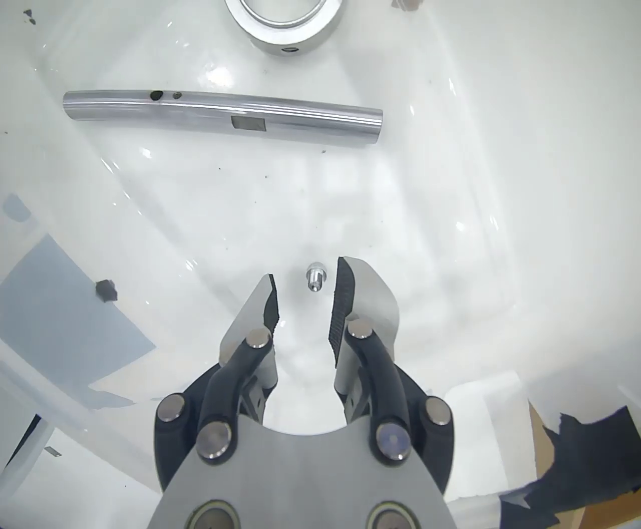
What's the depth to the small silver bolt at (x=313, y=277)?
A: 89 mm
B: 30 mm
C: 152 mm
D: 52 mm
C: 152 mm
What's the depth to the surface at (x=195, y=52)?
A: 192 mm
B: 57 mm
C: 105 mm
C: 105 mm
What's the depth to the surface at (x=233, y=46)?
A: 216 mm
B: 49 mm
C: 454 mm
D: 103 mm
D: 103 mm
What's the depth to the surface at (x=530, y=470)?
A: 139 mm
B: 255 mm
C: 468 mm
B: 255 mm
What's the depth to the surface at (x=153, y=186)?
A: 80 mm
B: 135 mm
B: 135 mm
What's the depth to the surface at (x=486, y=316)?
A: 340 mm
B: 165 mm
B: 165 mm
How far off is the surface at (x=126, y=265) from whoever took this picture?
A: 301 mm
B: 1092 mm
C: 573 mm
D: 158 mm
D: 158 mm
